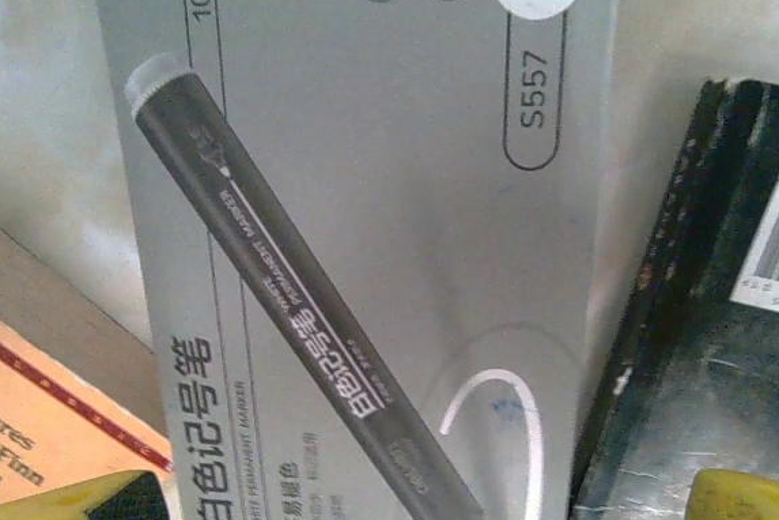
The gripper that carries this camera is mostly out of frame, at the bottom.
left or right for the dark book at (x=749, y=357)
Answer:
right
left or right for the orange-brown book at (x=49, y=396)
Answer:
left
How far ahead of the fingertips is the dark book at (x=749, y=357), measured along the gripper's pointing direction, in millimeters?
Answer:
26mm
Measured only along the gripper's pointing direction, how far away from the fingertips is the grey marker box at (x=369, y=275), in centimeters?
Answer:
1.7cm
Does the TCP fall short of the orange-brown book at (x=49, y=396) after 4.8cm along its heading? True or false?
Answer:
false
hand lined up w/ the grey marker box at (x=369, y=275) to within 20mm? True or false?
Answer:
false
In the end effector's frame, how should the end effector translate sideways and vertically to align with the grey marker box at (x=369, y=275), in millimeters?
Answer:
left by 10mm, up by 35mm
